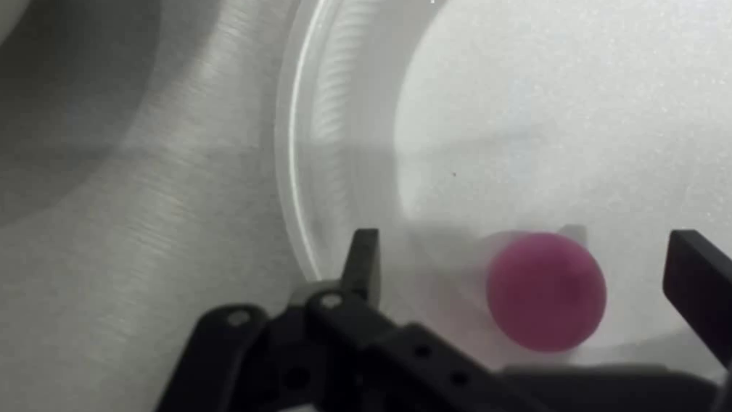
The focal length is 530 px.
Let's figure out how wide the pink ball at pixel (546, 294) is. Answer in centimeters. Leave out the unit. 4.4
